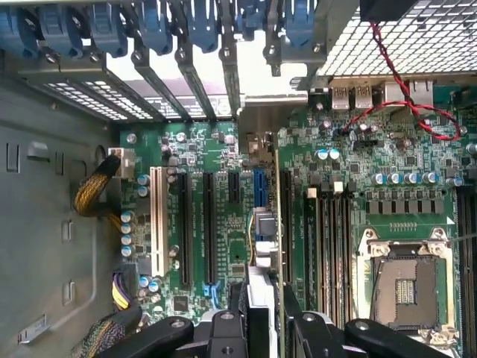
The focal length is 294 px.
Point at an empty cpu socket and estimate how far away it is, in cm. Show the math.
Location: (406, 287)
Edge pixels: (409, 255), (409, 330)
Size in pixels = 330 - 255 = 75 px
Physical size ~ 6.0 cm
Depth = focal length * physical size / size in pixels = 294 * 6.0 / 75 = 23.5 cm
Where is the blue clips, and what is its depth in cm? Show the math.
Location: (156, 27)
Edge pixels: (140, 29), (168, 24)
Size in pixels = sqrt((168 - 140)**2 + (29 - 24)**2) = 28 px
Physical size ~ 1.2 cm
Depth = focal length * physical size / size in pixels = 294 * 1.2 / 28 = 12.6 cm
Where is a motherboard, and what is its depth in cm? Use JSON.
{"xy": [208, 149], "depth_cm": 24.4}
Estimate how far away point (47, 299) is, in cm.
16.5
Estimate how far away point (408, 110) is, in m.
0.211
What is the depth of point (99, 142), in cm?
22.8
